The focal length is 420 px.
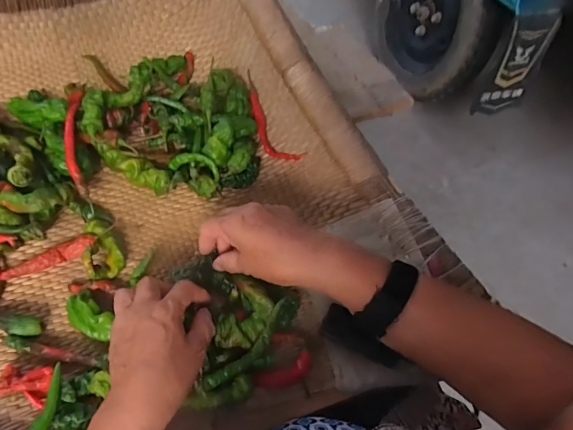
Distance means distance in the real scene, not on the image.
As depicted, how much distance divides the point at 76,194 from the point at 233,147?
195 mm

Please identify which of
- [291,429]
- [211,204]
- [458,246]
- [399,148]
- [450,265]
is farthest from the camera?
[399,148]

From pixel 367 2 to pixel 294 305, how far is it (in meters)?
1.552

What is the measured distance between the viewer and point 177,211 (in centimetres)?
50.8

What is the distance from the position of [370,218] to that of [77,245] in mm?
327

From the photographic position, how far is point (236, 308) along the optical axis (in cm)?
43.0

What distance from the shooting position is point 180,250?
47.9 centimetres

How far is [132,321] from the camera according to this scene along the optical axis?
328mm

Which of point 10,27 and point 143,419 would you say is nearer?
point 143,419

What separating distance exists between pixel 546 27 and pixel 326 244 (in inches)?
38.28

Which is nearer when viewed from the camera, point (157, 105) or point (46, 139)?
point (46, 139)

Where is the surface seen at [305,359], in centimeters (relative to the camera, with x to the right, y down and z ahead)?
(1.6, 13.6, 39.6)

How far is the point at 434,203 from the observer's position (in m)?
1.201

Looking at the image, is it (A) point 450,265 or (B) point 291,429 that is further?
(A) point 450,265

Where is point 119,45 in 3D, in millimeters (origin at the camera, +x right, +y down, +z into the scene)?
(-253, -256, 614)

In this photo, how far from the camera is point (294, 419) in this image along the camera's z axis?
36.9 centimetres

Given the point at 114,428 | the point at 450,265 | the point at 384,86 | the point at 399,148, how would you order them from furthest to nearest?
the point at 399,148 > the point at 384,86 > the point at 450,265 > the point at 114,428

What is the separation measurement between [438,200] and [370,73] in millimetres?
574

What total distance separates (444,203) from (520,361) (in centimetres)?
91.5

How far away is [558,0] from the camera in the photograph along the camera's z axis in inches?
39.94

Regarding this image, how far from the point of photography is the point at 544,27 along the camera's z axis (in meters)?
1.055

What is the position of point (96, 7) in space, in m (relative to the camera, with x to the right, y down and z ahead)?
(-0.267, -0.290, 0.567)

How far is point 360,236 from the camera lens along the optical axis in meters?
0.498
